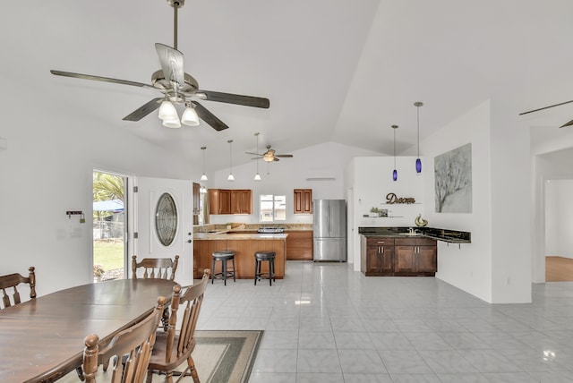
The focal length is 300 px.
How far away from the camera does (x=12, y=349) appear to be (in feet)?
4.87

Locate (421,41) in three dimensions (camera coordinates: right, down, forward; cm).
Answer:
(150, -166, 334)

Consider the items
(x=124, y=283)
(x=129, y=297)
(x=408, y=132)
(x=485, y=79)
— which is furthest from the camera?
(x=408, y=132)

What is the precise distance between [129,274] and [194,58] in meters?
3.87

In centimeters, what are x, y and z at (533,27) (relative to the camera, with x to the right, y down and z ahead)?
(236, -157, 288)

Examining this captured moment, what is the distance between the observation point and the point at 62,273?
3447 millimetres

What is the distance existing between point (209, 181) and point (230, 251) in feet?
11.2

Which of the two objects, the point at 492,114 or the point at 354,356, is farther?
the point at 492,114

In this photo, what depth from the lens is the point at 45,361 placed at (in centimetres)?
138

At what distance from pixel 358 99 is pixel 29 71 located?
450cm

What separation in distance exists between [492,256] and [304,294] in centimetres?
289

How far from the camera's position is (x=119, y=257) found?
8141 mm

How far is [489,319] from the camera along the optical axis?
12.4ft

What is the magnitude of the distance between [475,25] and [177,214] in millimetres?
5112

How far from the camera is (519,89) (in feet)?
13.2

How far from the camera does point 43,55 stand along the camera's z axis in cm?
258

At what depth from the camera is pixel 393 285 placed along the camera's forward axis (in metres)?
5.54

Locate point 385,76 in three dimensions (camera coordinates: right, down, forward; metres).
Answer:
(1.41, -1.64, 4.28)

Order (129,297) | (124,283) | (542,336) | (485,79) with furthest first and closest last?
(485,79) → (542,336) → (124,283) → (129,297)

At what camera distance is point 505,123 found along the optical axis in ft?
14.7

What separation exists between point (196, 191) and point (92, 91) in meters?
3.80

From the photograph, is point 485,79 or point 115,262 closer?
point 485,79

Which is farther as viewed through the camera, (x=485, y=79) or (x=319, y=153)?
(x=319, y=153)
